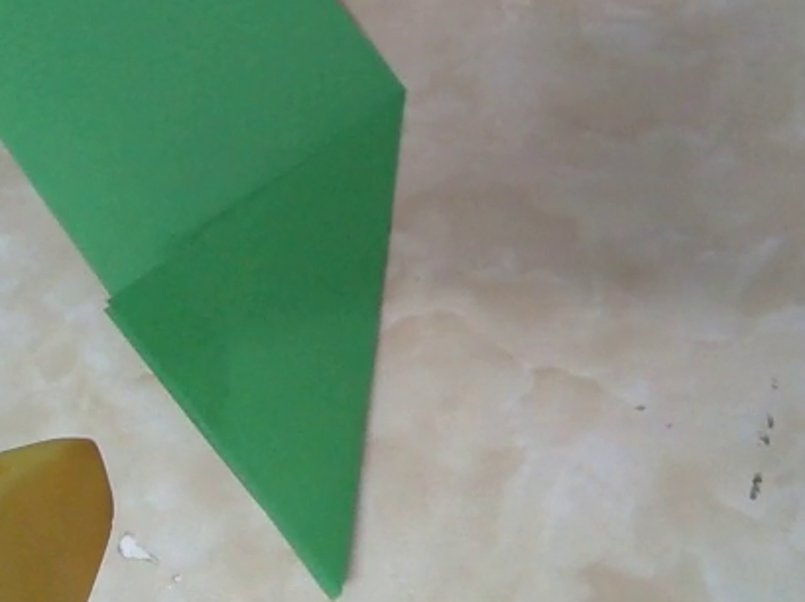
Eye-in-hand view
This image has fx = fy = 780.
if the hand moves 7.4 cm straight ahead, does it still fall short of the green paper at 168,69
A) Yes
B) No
A
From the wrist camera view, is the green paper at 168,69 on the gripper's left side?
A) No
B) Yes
B
